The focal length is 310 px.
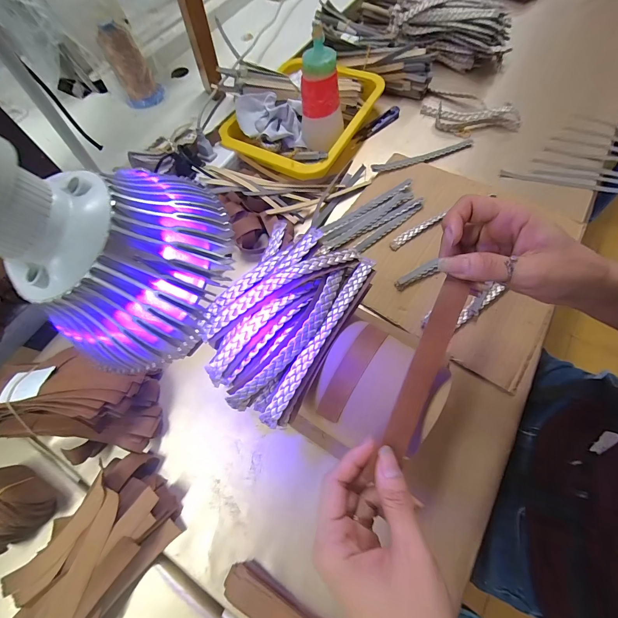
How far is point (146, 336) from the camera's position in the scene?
0.404 feet

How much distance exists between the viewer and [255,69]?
1.570ft

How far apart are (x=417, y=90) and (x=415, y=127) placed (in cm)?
8.0

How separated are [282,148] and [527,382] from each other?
470 millimetres

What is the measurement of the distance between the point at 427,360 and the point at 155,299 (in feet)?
0.606

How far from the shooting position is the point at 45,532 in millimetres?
313

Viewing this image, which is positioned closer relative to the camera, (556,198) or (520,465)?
(520,465)

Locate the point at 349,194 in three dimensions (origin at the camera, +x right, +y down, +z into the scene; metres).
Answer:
(0.061, -0.172, 0.466)

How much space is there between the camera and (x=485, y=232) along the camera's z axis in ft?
0.801

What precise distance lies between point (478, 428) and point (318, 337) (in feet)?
0.732

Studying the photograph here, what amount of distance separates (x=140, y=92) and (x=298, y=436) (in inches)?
23.99

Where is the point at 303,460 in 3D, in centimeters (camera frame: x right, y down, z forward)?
(-0.5, 15.8, 32.4)

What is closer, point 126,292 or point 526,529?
point 126,292

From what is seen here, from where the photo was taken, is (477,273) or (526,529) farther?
(526,529)

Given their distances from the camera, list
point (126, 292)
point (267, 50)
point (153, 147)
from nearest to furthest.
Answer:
point (126, 292)
point (153, 147)
point (267, 50)

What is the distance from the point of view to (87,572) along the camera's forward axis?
0.879 ft

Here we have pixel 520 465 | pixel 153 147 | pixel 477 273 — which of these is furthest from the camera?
pixel 153 147

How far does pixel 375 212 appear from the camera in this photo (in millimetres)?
439

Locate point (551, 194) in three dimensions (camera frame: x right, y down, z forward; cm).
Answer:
(34.9, -16.6, 44.7)

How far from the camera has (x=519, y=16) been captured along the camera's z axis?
24.40 inches

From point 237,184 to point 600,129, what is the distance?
22.21 inches

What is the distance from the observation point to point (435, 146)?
19.58 inches

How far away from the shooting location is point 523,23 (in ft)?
2.030
